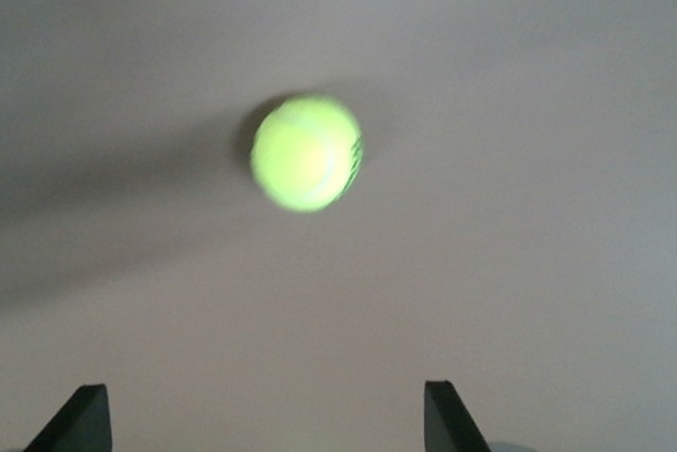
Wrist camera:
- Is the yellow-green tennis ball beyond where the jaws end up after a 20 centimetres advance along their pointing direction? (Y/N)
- N
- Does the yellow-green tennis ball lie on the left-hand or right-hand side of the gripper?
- right
